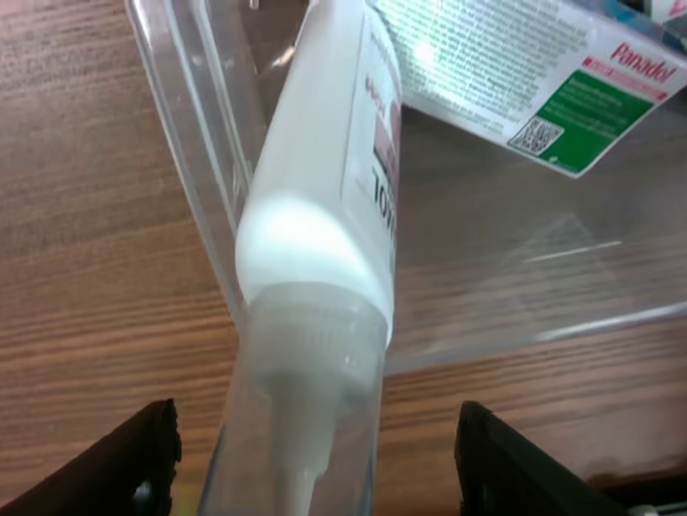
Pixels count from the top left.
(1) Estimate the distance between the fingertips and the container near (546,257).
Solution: 0.188 m
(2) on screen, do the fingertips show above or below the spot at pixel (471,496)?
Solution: above
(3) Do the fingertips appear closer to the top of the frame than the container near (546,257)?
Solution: no
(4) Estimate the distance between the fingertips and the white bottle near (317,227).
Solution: 0.041 m
